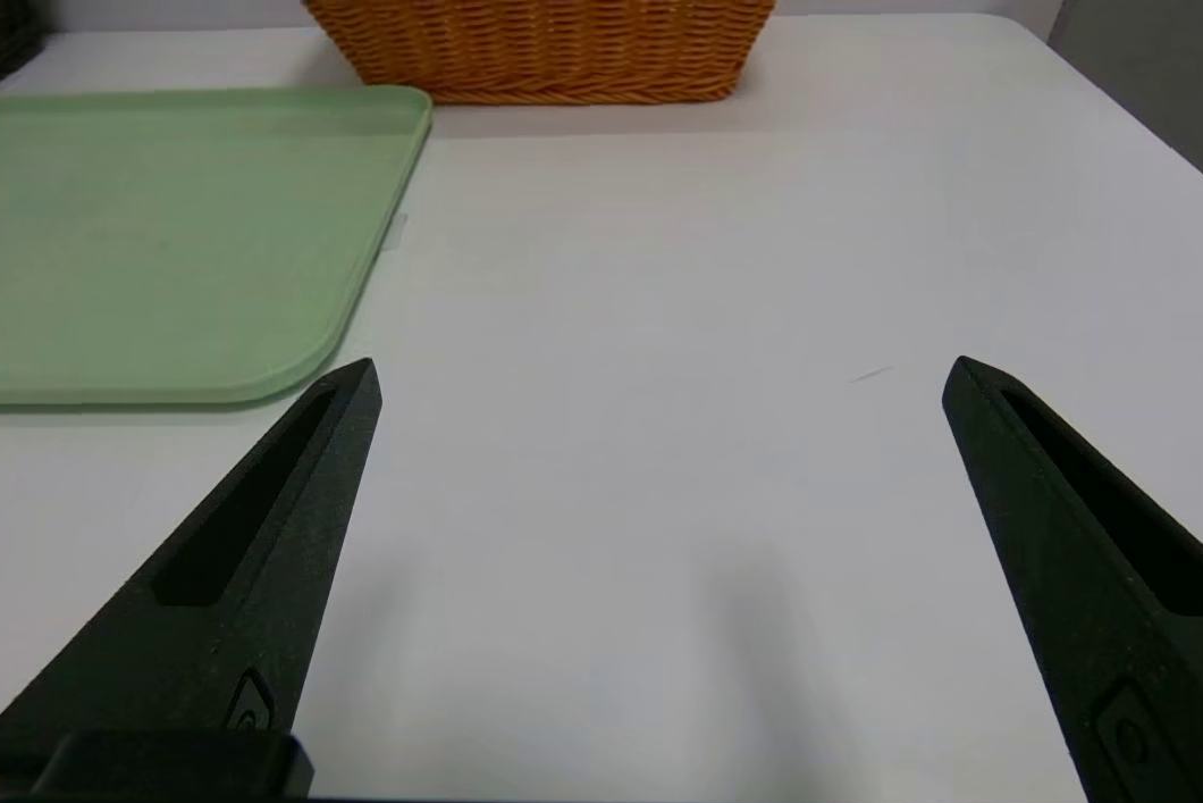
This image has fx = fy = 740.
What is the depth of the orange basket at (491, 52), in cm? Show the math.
Real span ≈ 22.8 cm
Opposite edges: (343, 52), (747, 52)
Span in pixels = 747 - 343 = 404 px
Depth = focal length · real span / span in pixels = 740 · 22.8 / 404 = 41.8 cm
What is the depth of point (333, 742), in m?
0.178
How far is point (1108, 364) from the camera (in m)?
0.267
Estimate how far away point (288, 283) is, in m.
0.311
